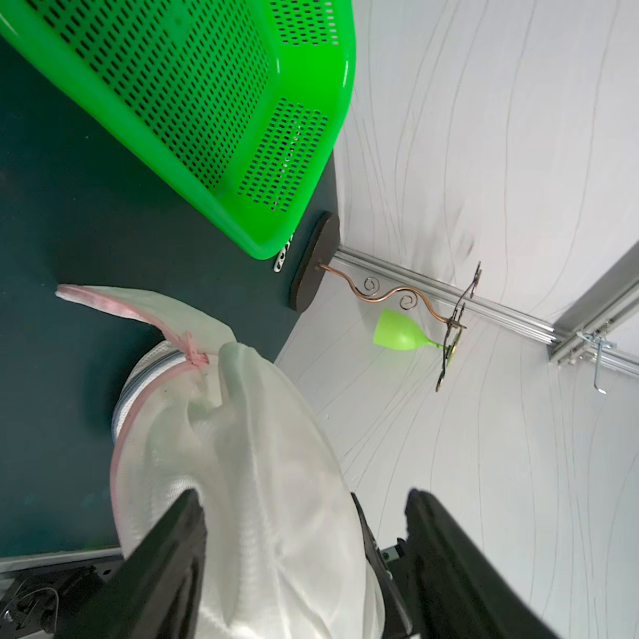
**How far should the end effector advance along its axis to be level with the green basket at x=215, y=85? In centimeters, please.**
Estimated 36.5 centimeters.

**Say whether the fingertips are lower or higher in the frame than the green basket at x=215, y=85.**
The fingertips are lower in the frame.

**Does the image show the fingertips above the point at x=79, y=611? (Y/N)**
Y.

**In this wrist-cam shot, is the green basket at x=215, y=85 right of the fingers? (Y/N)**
N

